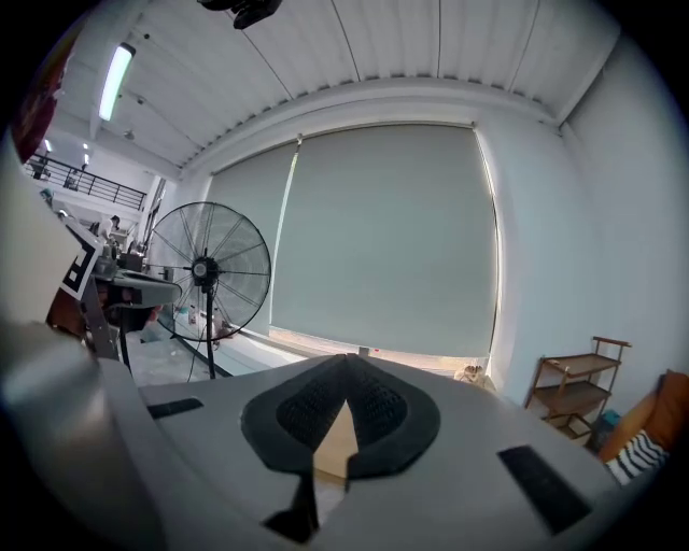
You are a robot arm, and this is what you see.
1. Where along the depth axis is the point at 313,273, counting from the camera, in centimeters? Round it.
It's roughly 123cm from the lens.
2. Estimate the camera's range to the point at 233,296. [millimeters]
Maybe 816mm.
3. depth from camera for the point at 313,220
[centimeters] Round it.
127cm from the camera.
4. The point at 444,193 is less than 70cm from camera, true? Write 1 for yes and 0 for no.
0
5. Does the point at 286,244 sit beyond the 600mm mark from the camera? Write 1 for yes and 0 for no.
1
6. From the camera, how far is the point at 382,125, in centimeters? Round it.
The camera is 117cm from the point at 382,125.
